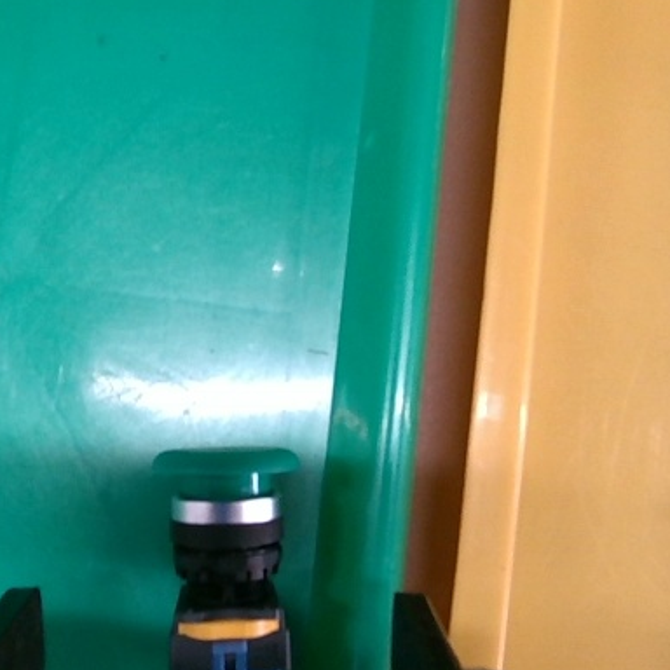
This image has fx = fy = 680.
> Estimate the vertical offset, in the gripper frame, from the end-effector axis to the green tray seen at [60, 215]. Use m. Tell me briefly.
I'd say 0.102 m up.
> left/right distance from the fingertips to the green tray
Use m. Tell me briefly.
Something like 0.052 m left.
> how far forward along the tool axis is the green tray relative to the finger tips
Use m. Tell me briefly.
Roughly 0.054 m ahead of the tips.
